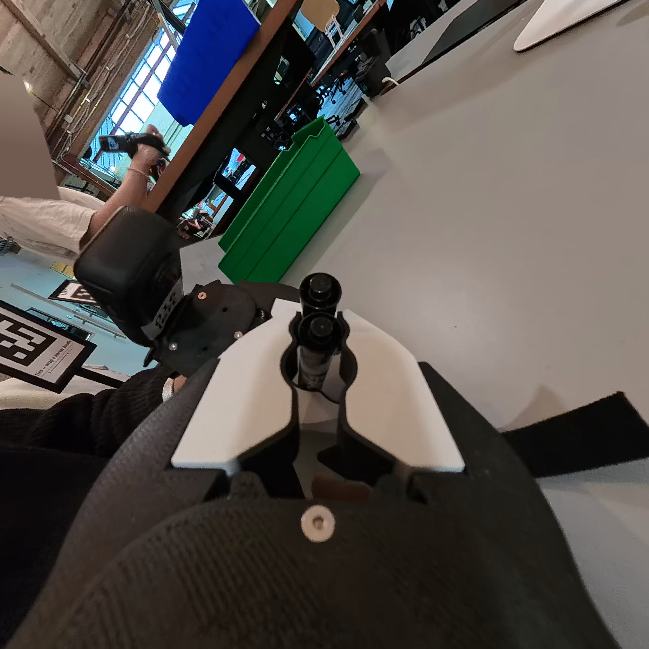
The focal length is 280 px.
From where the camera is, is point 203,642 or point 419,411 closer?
point 203,642

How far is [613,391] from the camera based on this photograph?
0.123 metres

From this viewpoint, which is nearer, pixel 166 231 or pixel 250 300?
pixel 166 231

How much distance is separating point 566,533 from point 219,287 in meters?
0.222

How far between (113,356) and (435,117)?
4882 mm

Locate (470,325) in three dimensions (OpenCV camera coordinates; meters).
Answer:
(0.096, 0.001, 0.188)

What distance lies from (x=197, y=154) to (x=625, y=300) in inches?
33.23

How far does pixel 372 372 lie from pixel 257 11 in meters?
7.202

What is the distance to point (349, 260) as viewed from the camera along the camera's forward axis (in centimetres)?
35.8

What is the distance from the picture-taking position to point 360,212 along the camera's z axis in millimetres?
407

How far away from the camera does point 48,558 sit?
0.194m

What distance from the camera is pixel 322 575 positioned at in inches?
1.73

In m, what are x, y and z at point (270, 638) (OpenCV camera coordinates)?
(-0.007, 0.043, 0.038)

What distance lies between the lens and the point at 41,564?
0.189 metres

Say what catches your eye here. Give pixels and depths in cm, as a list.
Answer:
- markers (319, 290): 11.6 cm
- white tray (566, 17): 27.5 cm
- grey table (493, 210): 22.5 cm

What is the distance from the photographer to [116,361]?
3950mm

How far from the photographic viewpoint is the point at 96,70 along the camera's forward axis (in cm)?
449.0
